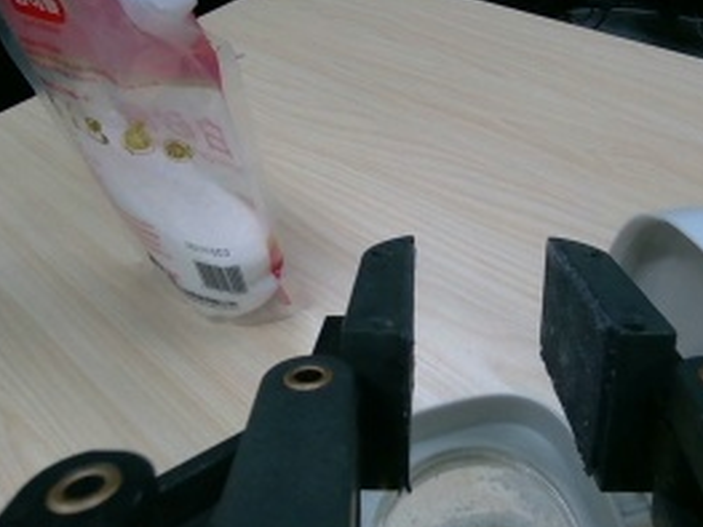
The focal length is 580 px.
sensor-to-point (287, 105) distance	48.8 centimetres.
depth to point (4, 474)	30.2 centimetres.
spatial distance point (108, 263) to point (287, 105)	19.1 centimetres.
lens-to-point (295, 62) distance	53.8 centimetres.
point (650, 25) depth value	165.0 centimetres.
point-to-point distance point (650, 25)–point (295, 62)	157.0 centimetres.
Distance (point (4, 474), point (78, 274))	12.9 centimetres.
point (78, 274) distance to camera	39.0 centimetres.
